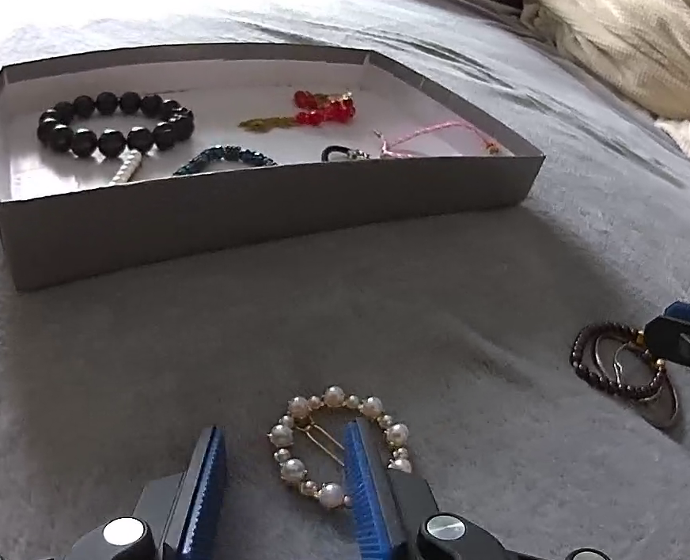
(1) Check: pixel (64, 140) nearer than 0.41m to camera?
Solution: yes
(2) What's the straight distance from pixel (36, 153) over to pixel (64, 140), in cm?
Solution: 1.9cm
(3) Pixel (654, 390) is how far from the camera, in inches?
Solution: 7.5in
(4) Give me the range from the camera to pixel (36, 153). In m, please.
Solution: 0.214m
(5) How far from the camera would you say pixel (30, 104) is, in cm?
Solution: 24.8cm
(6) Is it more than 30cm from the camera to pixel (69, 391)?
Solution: no
